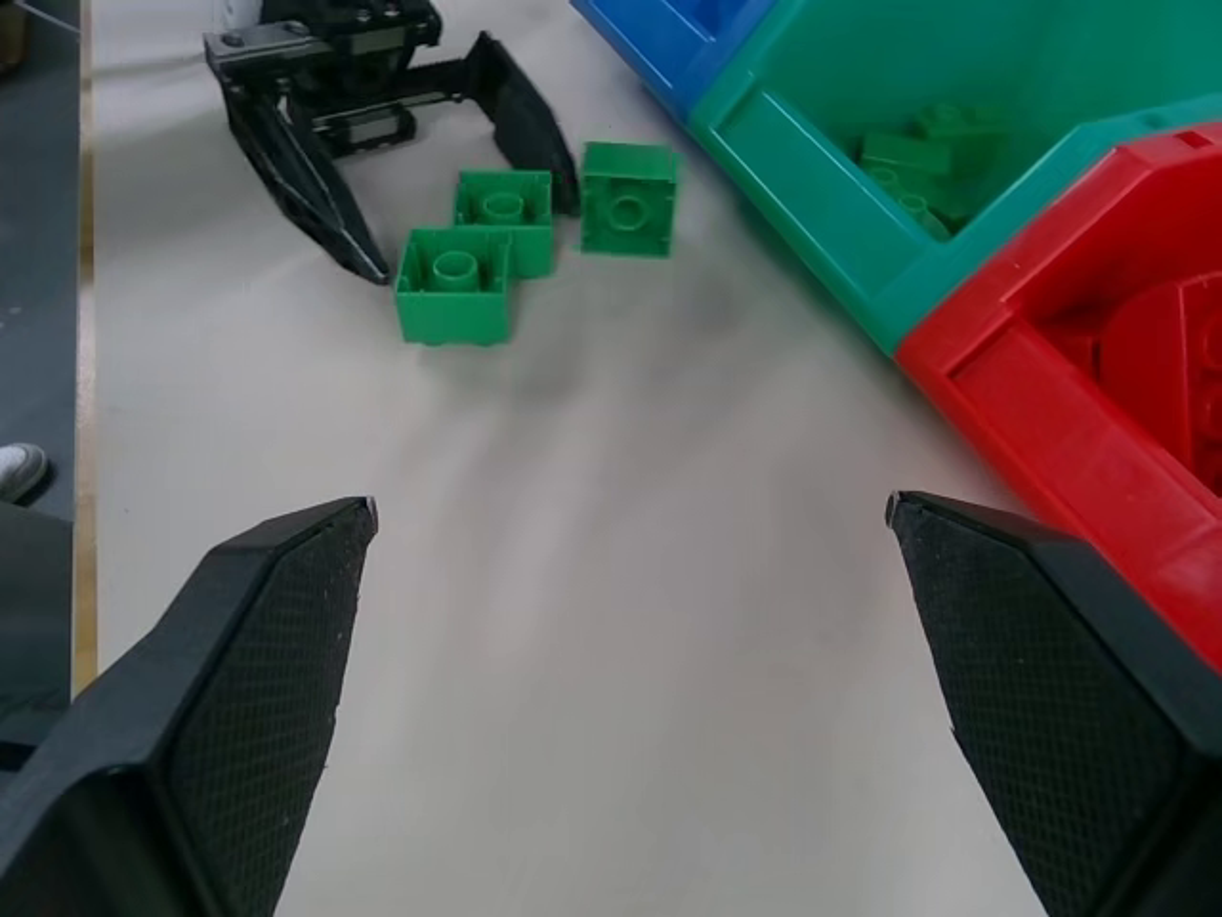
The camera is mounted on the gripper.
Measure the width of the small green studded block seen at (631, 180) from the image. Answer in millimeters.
Roughly 31 millimeters.

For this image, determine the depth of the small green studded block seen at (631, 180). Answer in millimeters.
I'd say 251 millimeters.

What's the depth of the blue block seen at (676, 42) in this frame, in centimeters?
28.7 centimeters from the camera.

